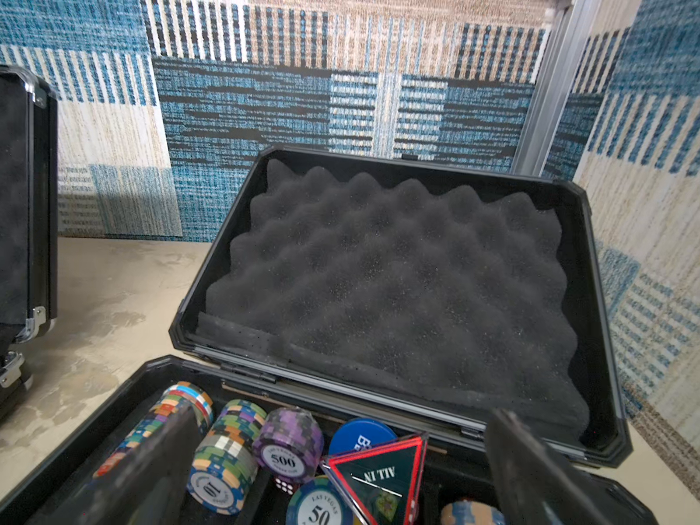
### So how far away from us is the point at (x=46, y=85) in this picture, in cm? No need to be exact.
Roughly 24 cm.

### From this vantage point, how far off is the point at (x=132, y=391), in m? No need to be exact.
0.20 m.

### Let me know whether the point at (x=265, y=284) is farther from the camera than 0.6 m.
no

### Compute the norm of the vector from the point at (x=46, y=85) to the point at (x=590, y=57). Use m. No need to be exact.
Approximately 0.59 m.

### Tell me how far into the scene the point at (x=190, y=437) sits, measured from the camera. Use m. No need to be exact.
The point at (x=190, y=437) sits about 0.09 m away.

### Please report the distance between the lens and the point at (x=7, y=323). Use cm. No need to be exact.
The camera is 24 cm from the point at (x=7, y=323).

